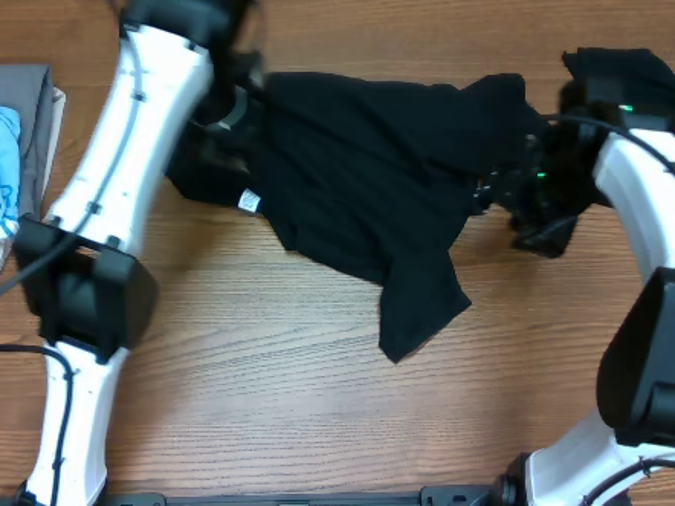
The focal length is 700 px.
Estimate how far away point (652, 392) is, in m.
0.466
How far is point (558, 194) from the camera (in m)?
0.719
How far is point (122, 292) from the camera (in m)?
0.508
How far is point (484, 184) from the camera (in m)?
0.793
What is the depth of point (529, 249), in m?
0.827
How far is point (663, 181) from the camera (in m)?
0.544
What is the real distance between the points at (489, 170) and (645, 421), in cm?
38.2
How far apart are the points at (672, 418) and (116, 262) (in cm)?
39.6
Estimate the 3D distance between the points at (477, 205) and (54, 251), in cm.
47.1
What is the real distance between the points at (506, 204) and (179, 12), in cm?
42.2
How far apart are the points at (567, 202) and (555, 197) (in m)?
0.013
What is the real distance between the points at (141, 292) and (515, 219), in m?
0.448
